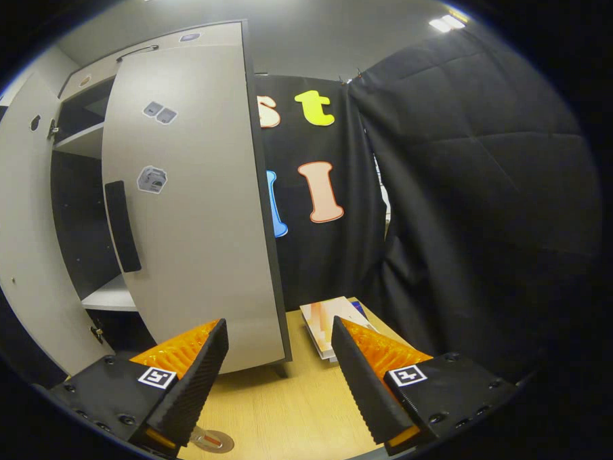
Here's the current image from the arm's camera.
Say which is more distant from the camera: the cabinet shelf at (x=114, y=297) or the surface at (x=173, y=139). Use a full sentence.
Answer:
Looking at the cabinet shelf at (x=114, y=297) and the surface at (x=173, y=139), the one further back is the cabinet shelf at (x=114, y=297).
